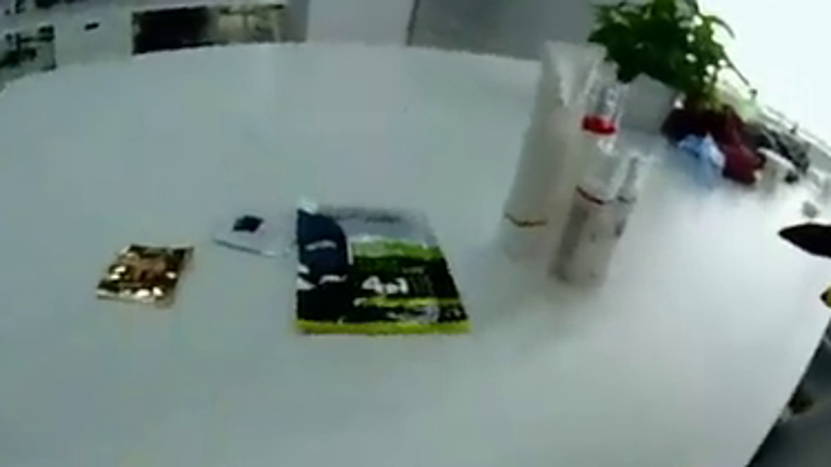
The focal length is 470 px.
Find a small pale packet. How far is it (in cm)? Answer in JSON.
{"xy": [254, 230], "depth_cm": 37.3}
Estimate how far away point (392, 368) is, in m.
0.284
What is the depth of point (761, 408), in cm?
29.3
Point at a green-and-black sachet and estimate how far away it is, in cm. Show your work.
Location: (378, 272)
Opposite edges: (298, 270), (449, 270)
Apparent size = 449 - 298 = 151 px
Actual size ≈ 11.6 cm
Depth = focal length * actual size / apparent size = 470 * 11.6 / 151 = 36.1 cm
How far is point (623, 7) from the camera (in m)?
0.846
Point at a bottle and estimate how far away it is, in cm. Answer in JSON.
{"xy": [592, 190], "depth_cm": 33.4}
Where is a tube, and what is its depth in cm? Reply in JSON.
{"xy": [543, 141], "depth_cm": 33.8}
